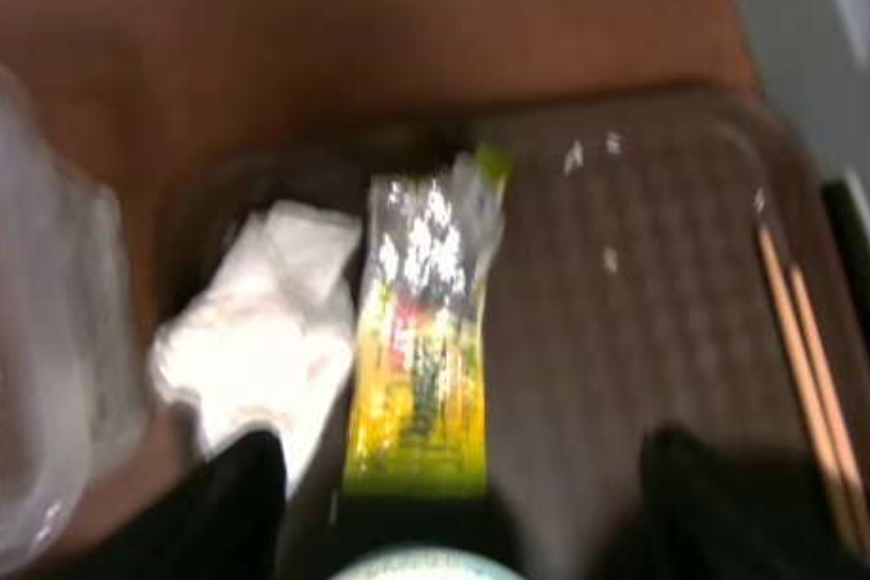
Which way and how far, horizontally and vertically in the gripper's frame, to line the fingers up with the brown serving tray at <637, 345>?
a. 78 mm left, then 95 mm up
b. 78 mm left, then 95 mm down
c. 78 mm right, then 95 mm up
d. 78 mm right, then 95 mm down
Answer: d.
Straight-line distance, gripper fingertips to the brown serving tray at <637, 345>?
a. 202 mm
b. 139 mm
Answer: a.
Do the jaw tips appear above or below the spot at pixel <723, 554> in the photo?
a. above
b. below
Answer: a.
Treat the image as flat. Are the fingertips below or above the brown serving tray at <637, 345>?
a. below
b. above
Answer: a.
